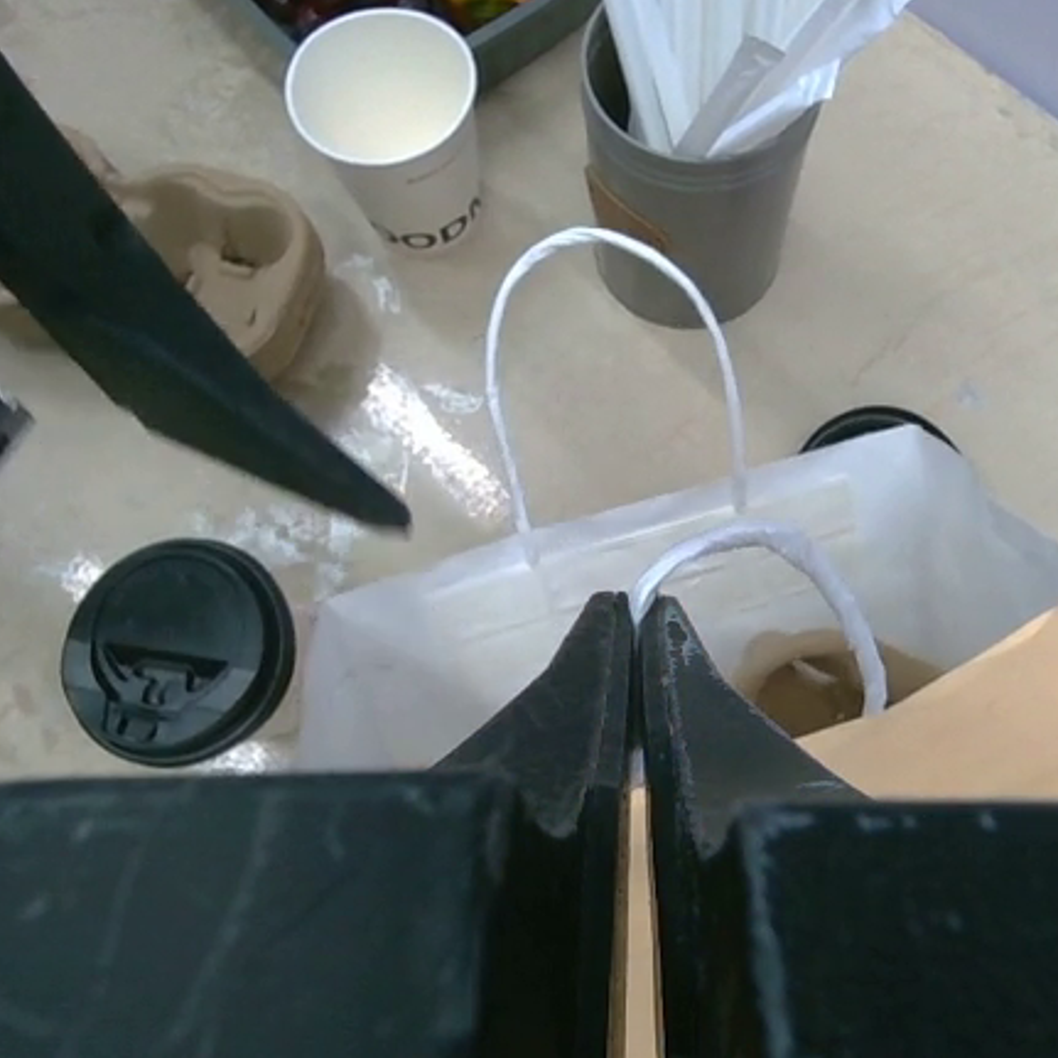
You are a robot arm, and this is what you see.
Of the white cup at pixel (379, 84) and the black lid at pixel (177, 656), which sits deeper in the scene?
Probably the white cup.
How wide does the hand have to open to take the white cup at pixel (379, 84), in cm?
Looks like 7.9 centimetres.
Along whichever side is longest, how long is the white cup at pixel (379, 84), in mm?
It comes to about 111 millimetres.
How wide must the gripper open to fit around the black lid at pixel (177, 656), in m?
About 0.087 metres across.
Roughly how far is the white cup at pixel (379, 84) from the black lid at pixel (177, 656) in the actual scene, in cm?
28.6 centimetres or so.
